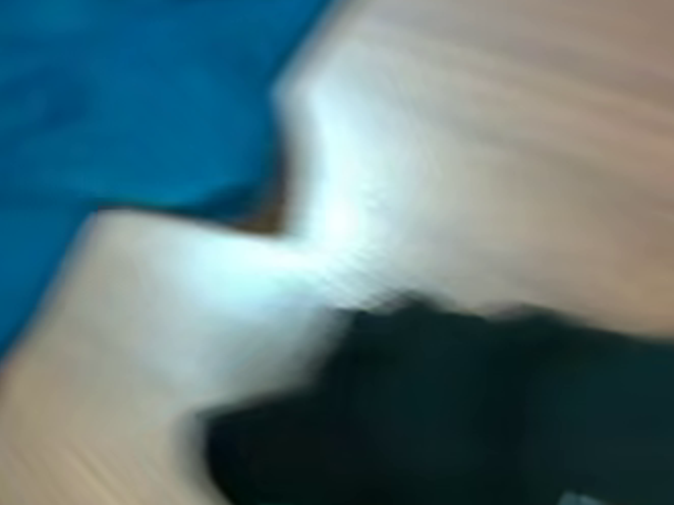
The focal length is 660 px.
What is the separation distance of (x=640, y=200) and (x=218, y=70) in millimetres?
219

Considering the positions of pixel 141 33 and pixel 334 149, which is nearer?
pixel 334 149

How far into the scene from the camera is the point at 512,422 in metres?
0.268

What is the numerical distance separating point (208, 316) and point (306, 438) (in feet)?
0.269

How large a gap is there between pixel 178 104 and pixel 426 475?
9.28 inches

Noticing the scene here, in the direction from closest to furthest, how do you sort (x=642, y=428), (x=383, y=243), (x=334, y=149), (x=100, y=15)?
(x=642, y=428) < (x=383, y=243) < (x=334, y=149) < (x=100, y=15)

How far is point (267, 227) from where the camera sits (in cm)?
33.8

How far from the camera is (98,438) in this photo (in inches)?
12.68

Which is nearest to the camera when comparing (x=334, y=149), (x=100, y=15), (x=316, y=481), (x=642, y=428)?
(x=642, y=428)

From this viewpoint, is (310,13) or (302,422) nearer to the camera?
(302,422)

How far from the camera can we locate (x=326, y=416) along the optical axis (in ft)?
0.955

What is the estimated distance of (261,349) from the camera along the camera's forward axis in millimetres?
315

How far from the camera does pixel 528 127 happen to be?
318mm

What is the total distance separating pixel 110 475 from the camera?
313 mm

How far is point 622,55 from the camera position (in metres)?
0.318

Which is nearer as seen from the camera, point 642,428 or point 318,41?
point 642,428

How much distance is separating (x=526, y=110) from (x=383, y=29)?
0.090m

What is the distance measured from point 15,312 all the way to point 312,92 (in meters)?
0.205

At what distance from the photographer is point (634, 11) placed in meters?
0.324

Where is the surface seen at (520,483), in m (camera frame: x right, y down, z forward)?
(0.069, 0.089, 0.260)

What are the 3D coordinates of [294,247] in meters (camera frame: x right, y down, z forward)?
(-0.022, -0.002, 0.330)

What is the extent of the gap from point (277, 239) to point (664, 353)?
0.571ft

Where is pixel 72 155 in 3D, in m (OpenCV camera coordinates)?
(-0.156, -0.057, 0.376)
